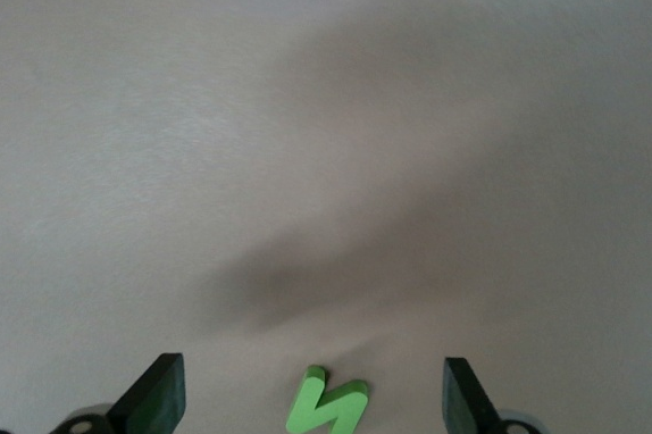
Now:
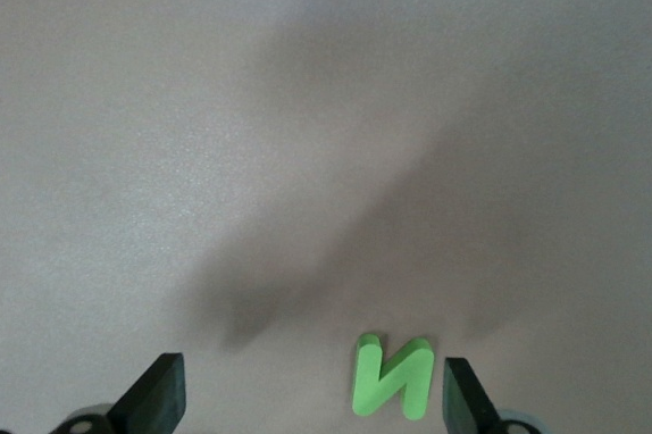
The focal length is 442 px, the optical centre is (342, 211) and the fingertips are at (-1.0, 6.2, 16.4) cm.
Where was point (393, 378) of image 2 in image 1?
[327, 410]
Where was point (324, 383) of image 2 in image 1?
[266, 398]
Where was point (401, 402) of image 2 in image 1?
[329, 431]
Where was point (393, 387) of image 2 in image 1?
[325, 418]
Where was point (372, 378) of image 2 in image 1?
[309, 406]
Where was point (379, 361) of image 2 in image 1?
[320, 393]
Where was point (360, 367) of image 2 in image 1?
[301, 394]
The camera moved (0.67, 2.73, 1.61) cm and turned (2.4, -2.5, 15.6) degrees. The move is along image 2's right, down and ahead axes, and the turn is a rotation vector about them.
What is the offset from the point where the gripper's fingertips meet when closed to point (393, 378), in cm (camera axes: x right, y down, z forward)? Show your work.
Match in image 1: (327, 410)
Lens distortion: small
With the camera's turn undone = (327, 410) rotated by (-2.4, 2.5, -15.6) degrees = (404, 427)
Parallax in y = 427 - 378 = 49 px
Pixels from centre = 427 - 211 = 216 px
Depth = (focal length · move down - pixels from centre · move ahead) / parallax = (442 · 2.73 - 216 · 1.61) / 49 = (1206.66 - 347.76) / 49 = 858.9 / 49 = 17.5 cm
Right of the camera = (x - centre x) · depth / focal length = (393 - 342) · 17.5 / 442 = 2.0 cm
Down from the camera = (y - centre y) · depth / focal length = (378 - 211) · 17.5 / 442 = 6.6 cm
Offset = (right, down, depth) - fingertips = (2.0, 6.6, 17.5) - (-1.0, 6.2, 16.4) = (3.0, 0.4, 1.1) cm
Between the fingers? maybe
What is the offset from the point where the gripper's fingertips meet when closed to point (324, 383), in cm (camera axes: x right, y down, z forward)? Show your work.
Match in image 1: (266, 398)
Lens distortion: small
With the camera's turn undone = (266, 398) rotated by (-2.4, 2.5, -15.6) degrees = (340, 430)
Parallax in y = 430 - 383 = 47 px
Pixels from centre = 430 - 211 = 219 px
Depth = (focal length · move down - pixels from centre · move ahead) / parallax = (442 · 2.73 - 219 · 1.61) / 47 = (1206.66 - 352.59) / 47 = 854.07 / 47 = 18.2 cm
Right of the camera = (x - centre x) · depth / focal length = (324 - 342) · 18.2 / 442 = -0.7 cm
Down from the camera = (y - centre y) · depth / focal length = (383 - 211) · 18.2 / 442 = 7.1 cm
Offset = (right, down, depth) - fingertips = (-0.7, 7.1, 18.2) - (-1.0, 6.2, 16.4) = (0.3, 0.9, 1.8) cm
Between the fingers? no
